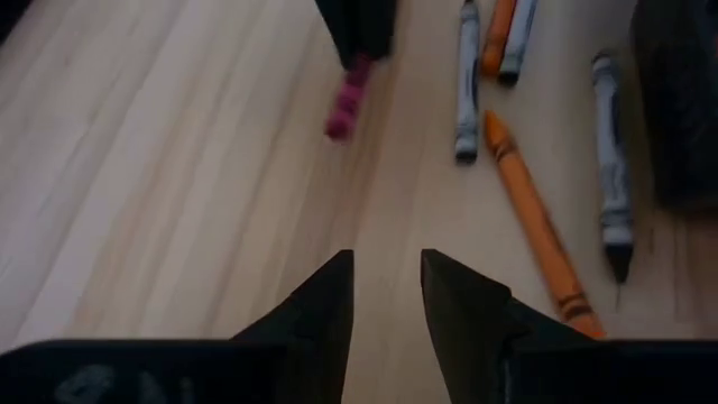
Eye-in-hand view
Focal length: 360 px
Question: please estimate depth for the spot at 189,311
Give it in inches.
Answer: 5.8 in

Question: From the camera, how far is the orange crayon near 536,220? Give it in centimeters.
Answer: 12.8 cm

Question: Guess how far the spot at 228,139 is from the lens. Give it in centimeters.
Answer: 17.5 cm

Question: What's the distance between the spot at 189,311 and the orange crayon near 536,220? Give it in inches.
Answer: 5.4 in

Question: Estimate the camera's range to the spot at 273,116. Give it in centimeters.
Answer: 17.5 cm

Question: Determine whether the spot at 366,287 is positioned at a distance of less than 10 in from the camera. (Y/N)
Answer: Y

